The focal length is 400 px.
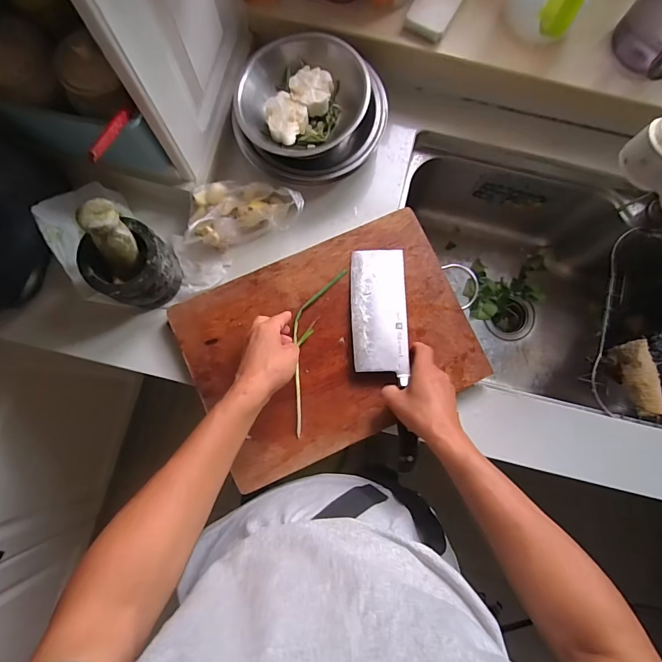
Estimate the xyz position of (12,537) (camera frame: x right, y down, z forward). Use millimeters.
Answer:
(-637, 414, 798)

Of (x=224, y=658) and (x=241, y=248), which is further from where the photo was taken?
(x=241, y=248)

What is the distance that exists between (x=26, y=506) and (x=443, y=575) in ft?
2.845

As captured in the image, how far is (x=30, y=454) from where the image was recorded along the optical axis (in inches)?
31.93

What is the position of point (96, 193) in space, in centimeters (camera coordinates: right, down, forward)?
(-34.5, -20.1, 59.9)

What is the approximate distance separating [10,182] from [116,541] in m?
0.560

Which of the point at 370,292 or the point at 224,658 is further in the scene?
the point at 370,292

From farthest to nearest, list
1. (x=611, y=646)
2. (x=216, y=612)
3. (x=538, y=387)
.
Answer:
(x=538, y=387)
(x=611, y=646)
(x=216, y=612)

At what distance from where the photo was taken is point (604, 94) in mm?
600

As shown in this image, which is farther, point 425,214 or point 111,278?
point 425,214

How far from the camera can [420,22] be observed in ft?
1.915

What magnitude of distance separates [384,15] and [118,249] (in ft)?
1.687

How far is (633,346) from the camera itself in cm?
68.4

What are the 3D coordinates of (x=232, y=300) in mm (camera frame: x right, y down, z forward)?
(-143, -44, 583)

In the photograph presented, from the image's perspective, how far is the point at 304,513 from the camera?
43.4cm

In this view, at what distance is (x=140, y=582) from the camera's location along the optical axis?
321 mm

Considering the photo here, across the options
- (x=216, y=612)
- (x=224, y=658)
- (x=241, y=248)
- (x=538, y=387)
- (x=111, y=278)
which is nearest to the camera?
(x=224, y=658)

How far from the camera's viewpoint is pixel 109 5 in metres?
0.359

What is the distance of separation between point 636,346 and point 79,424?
3.796 feet

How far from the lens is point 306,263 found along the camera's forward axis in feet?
1.954

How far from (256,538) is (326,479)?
0.184 metres

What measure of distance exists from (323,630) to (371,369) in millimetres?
334

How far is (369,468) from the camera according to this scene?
1.039 metres
